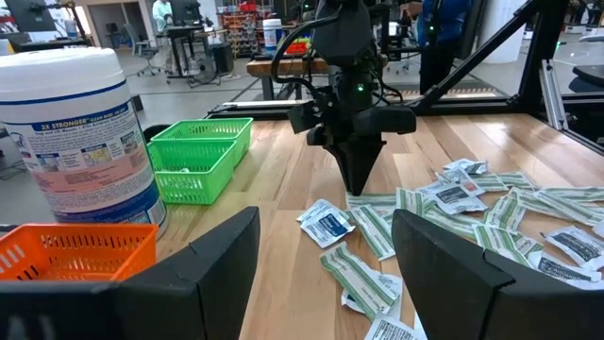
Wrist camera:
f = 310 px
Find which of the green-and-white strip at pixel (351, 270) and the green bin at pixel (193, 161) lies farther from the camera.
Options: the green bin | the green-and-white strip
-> the green bin
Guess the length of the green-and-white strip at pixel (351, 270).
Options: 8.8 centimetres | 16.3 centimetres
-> 8.8 centimetres
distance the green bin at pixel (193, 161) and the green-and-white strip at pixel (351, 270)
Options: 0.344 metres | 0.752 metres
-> 0.344 metres
